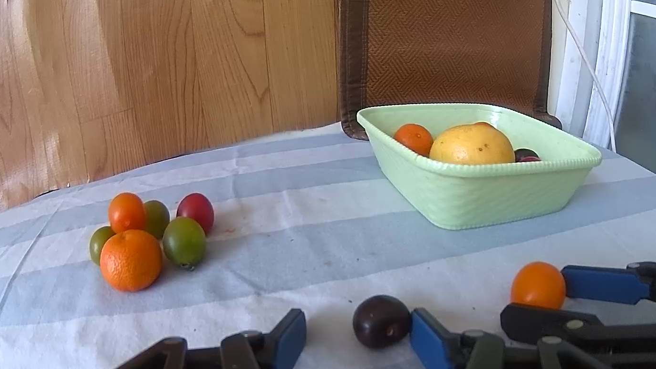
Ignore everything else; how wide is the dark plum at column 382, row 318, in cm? About 2.6 cm.
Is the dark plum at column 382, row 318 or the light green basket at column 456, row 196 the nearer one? It looks like the dark plum is nearer.
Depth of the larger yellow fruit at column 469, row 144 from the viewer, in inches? I'd estimate 8.8 in.
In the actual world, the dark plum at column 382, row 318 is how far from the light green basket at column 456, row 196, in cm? Roughly 10.0 cm in a straight line.
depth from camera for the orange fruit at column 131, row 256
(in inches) The orange fruit at column 131, row 256 sits about 6.8 in away.
